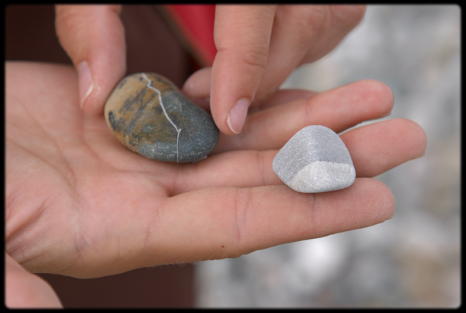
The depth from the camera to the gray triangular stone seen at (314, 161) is 146 mm.
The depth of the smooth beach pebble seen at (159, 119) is 173 mm.
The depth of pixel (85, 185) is 158 mm.
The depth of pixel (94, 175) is 163 mm.
